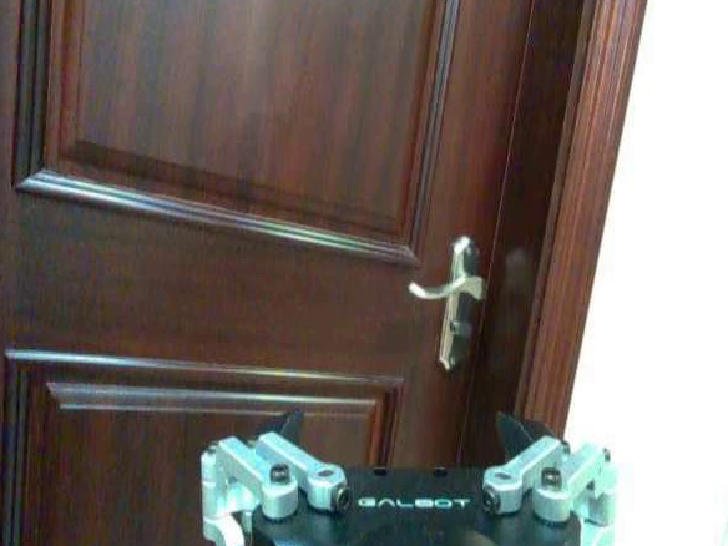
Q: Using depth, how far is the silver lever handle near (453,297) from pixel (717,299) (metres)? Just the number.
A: 0.450
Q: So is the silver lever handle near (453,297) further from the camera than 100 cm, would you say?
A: Nope
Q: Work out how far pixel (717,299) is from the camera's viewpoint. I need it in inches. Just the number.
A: 24.5
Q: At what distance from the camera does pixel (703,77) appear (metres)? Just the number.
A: 0.549
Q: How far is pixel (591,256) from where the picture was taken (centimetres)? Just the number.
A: 48.7
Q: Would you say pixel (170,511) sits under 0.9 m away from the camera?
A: Yep
